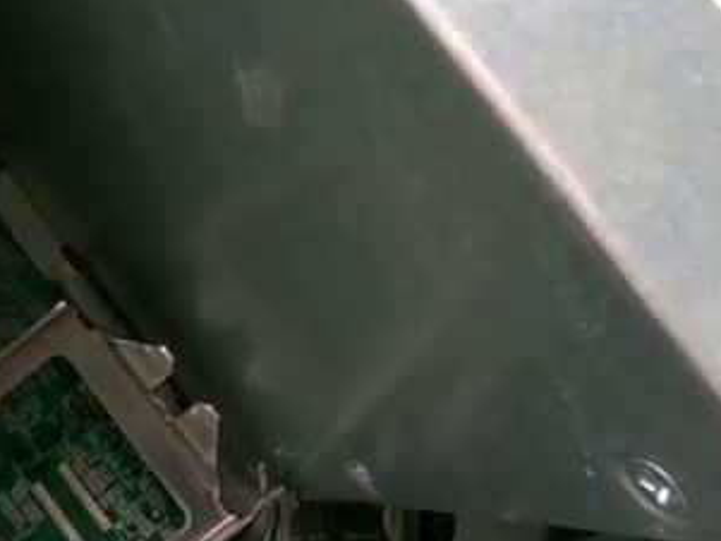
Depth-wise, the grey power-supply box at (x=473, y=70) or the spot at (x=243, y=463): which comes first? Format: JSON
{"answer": "grey power-supply box at (x=473, y=70)"}
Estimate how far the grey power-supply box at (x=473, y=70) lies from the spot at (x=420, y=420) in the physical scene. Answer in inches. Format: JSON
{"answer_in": 2.0}
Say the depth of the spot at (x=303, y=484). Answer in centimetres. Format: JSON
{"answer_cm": 15.7}
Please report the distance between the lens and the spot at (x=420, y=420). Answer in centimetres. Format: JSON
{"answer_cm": 9.8}
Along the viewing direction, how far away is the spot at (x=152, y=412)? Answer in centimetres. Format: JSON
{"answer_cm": 15.8}
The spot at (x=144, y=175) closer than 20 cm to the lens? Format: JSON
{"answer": true}
